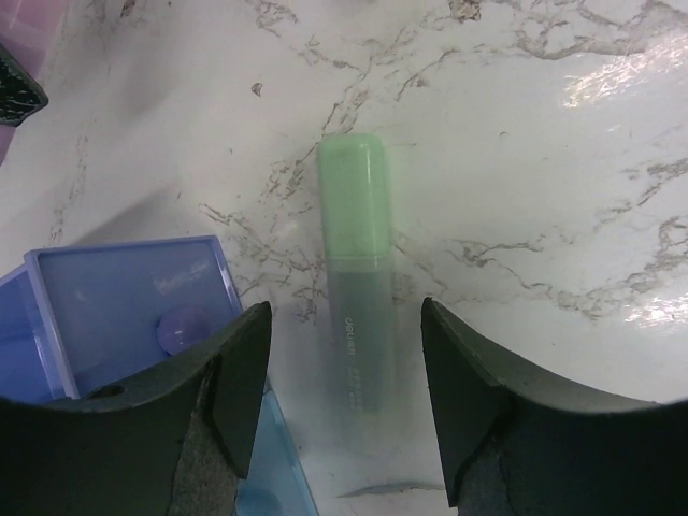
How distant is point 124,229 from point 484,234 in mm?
176

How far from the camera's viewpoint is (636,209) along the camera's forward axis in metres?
0.122

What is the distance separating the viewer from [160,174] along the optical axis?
0.197 m

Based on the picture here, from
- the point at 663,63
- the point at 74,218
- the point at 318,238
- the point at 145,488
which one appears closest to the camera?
the point at 145,488

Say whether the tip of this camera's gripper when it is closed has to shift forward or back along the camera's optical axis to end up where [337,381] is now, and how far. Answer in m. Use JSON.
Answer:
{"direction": "forward", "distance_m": 0.026}

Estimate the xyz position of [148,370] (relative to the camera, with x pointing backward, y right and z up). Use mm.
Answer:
(-88, -42, -23)

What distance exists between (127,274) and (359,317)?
3.25 inches

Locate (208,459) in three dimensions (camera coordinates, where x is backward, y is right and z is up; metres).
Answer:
(-0.083, -0.028, -0.040)

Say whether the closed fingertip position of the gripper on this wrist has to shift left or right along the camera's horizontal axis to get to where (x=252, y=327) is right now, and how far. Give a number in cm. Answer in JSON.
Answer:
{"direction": "left", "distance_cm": 2.6}

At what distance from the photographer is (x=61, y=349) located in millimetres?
119

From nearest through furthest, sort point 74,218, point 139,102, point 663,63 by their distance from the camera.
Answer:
point 663,63 → point 139,102 → point 74,218

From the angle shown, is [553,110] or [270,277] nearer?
[553,110]

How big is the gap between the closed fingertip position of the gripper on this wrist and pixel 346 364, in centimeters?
2.2

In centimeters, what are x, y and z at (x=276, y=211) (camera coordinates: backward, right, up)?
(-17.3, -3.0, 2.0)

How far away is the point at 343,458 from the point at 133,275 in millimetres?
113

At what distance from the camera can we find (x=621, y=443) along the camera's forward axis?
0.045 m

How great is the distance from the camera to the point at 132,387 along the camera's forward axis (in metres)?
0.076

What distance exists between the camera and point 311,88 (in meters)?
0.158

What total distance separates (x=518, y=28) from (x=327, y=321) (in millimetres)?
122

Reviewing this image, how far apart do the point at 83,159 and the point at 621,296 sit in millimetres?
249

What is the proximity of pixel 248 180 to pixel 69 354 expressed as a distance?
91 millimetres

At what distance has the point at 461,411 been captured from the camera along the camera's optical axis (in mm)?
98

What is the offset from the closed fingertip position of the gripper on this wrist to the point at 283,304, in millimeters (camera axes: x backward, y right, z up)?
(-30, -27, -1)

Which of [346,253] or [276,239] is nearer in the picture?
[346,253]

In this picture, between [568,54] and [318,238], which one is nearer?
[568,54]

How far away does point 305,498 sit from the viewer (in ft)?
0.614

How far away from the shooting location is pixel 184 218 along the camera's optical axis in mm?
195
